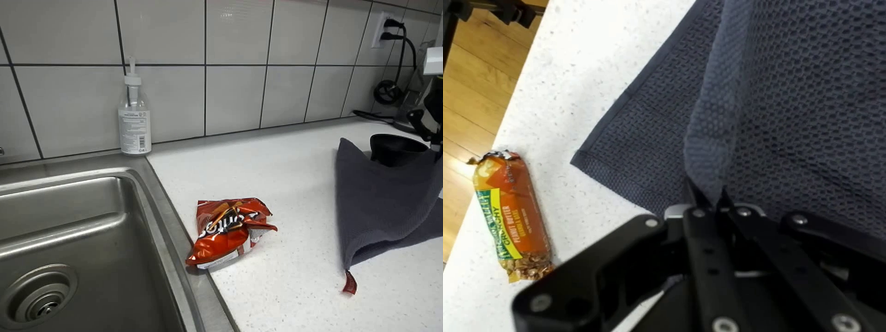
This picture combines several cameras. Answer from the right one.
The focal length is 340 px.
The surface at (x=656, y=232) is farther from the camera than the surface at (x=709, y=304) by 39mm.
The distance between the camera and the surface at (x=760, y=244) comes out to 102mm.
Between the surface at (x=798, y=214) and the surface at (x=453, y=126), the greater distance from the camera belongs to the surface at (x=453, y=126).
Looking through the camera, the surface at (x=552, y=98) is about 257mm away.
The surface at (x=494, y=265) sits 324mm from the camera.
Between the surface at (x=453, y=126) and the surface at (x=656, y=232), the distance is 1362mm.
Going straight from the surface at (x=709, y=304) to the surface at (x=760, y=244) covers 32mm.
